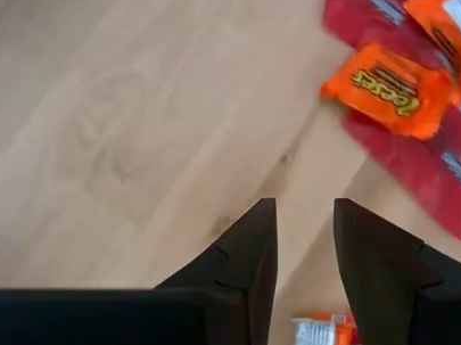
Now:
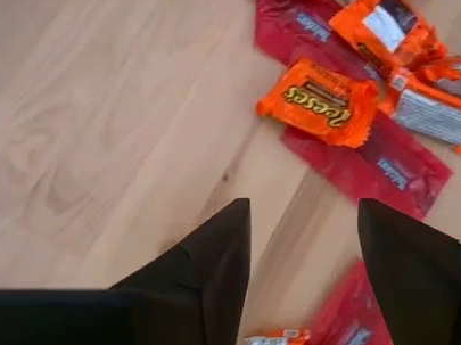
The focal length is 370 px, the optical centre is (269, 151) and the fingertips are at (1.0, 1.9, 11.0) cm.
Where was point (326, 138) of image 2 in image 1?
[392, 126]
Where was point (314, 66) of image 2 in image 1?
[385, 50]
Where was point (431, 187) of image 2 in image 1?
out of view
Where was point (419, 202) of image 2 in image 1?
out of view
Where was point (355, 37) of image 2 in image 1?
[431, 21]
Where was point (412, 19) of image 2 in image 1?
out of view
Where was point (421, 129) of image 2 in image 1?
out of view
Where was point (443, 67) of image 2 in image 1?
out of view
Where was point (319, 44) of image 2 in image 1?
[391, 28]
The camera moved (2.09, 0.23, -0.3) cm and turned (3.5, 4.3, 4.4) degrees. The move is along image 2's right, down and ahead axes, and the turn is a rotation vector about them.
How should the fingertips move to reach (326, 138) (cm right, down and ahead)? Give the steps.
Same point in image 1: (392, 126)
Lens distortion: small
Corrected for the turn = (392, 126) rotated by (-3.5, -4.3, -4.4) degrees = (360, 141)
Disparity in x = 360 − 326 = 34 px
Pixels from centre = 360 − 269 = 91 px
Depth = (focal length × move right − pixels from centre × move ahead) / disparity = (370 × 2.09 − 91 × (-0.3)) / 34 = (773.3 − (-27.3)) / 34 = 800.6 / 34 = 23.5 cm
Right of the camera = (x − centre x) × depth / focal length = (326 − 269) × 23.5 / 370 = 3.6 cm
Down from the camera = (y − centre y) × depth / focal length = (138 − 151) × 23.5 / 370 = -0.8 cm
Offset = (right, down, depth) − fingertips = (3.6, -0.8, 23.5) − (1.0, 1.9, 11.0) = (2.6, -2.7, 12.5) cm
Would the fingertips close on that exact spot? no
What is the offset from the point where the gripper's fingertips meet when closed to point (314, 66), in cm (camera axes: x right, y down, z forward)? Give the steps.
Same point in image 1: (385, 50)
Lens distortion: small
Corrected for the turn = (385, 50) rotated by (-3.5, -4.3, -4.4) degrees = (347, 68)
Disparity in x = 347 − 314 = 33 px
Pixels from centre = 347 − 269 = 78 px
Depth = (focal length × move right − pixels from centre × move ahead) / disparity = (370 × 2.09 − 78 × (-0.3)) / 33 = (773.3 − (-23.4)) / 33 = 796.7 / 33 = 24.1 cm
Right of the camera = (x − centre x) × depth / focal length = (314 − 269) × 24.1 / 370 = 2.9 cm
Down from the camera = (y − centre y) × depth / focal length = (66 − 151) × 24.1 / 370 = -5.5 cm
Offset = (right, down, depth) − fingertips = (2.9, -5.5, 24.1) − (1.0, 1.9, 11.0) = (1.9, -7.4, 13.1) cm
Would the fingertips close on that exact spot? no
